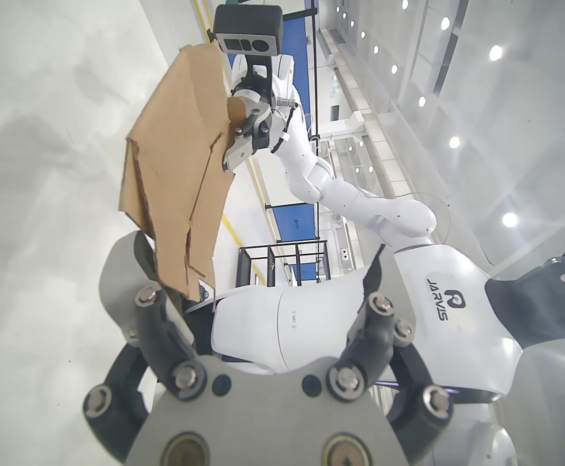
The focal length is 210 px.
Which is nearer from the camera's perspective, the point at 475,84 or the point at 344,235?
the point at 475,84

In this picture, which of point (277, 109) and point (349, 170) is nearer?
point (277, 109)

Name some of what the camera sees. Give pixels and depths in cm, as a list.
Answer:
- carton (175, 168): 13.6 cm

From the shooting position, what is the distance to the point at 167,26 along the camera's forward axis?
149.0 centimetres

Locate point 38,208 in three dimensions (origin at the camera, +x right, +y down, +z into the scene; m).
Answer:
(-0.244, -0.030, 0.205)

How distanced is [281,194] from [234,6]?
4169 millimetres

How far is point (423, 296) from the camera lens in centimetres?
35.6

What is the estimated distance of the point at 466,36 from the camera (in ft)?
8.62

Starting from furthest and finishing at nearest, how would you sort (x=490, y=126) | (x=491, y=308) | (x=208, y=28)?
(x=490, y=126) > (x=208, y=28) > (x=491, y=308)

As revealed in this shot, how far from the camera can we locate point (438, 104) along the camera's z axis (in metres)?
3.49

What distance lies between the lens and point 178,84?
0.13 meters

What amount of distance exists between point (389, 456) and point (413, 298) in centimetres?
39.9

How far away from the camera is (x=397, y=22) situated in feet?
12.64

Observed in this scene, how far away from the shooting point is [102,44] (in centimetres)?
28.4

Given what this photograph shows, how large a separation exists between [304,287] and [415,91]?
17.537 feet

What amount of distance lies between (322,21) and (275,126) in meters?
7.54

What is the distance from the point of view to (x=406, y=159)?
4533mm

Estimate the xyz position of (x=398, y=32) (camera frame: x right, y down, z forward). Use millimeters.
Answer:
(2607, -4129, 3905)
